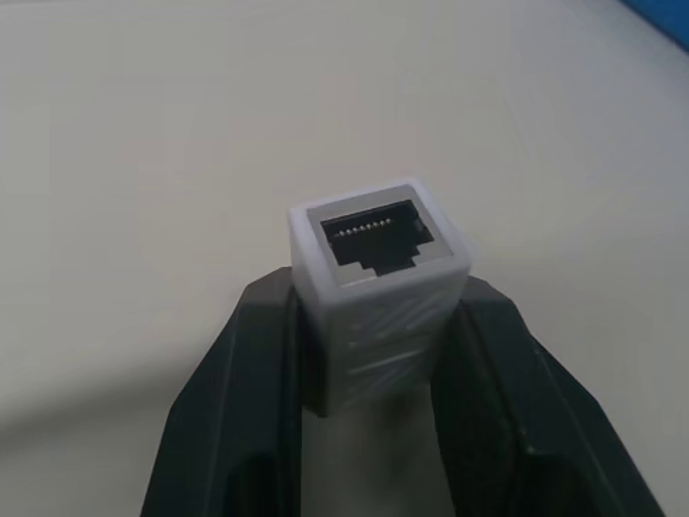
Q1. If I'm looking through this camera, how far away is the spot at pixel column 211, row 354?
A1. 7.0 cm

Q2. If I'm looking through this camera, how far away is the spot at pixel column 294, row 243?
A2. 7.7 cm

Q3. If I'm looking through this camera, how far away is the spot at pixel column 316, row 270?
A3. 7.1 cm

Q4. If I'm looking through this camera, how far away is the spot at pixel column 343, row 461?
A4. 8.9 cm

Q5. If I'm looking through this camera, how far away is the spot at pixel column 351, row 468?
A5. 8.9 cm

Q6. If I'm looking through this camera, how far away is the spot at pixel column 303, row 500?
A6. 8.5 cm

